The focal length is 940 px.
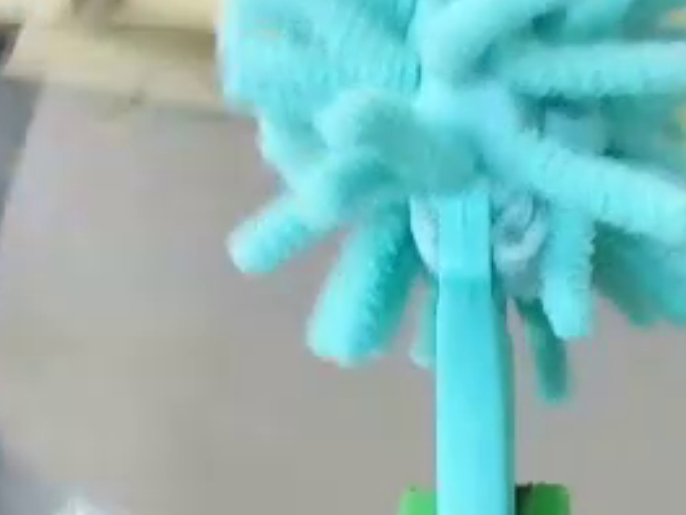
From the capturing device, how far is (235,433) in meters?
0.820

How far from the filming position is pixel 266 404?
0.805 meters

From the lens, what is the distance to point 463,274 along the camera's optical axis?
0.116m

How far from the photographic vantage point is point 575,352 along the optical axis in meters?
0.644

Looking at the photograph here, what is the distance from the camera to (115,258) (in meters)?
0.956

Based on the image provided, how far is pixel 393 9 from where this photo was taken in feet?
0.381

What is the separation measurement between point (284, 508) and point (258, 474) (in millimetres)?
41

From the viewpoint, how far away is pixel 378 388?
740 millimetres

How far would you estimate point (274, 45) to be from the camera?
0.405 ft

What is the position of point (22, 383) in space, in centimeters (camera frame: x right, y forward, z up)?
(-36.7, 102.3, -13.9)

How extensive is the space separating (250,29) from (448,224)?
39 millimetres

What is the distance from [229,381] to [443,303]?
0.732 meters

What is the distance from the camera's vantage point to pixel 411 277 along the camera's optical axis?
5.11 inches

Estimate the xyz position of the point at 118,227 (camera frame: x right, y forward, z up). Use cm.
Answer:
(-23.4, 96.0, 3.2)

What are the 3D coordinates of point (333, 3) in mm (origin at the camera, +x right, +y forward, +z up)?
(-2, 117, 32)

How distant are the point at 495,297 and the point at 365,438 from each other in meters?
0.636
